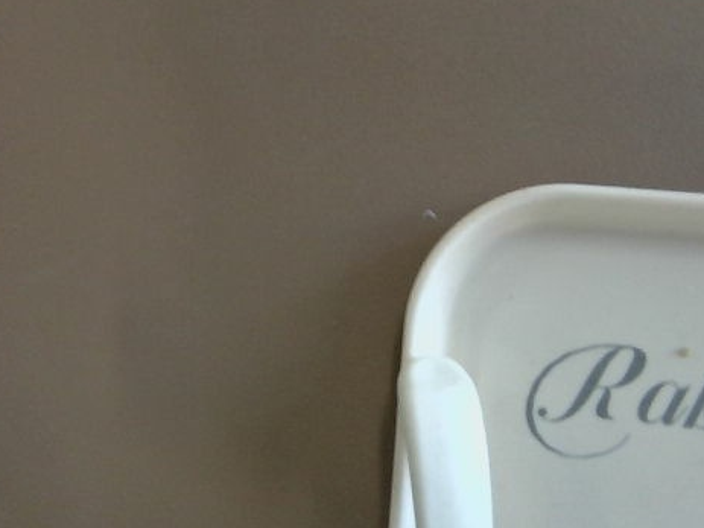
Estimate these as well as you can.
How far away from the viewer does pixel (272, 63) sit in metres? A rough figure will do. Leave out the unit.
0.18
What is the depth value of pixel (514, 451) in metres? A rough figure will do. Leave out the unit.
0.17
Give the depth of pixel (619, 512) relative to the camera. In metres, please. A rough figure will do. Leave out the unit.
0.16
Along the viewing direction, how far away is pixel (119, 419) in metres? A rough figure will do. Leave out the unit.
0.19
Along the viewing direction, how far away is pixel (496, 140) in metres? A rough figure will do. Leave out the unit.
0.17
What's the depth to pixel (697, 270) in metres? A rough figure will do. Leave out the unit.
0.16
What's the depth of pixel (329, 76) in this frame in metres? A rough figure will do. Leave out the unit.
0.17
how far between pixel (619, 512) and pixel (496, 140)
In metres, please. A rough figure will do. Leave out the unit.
0.09
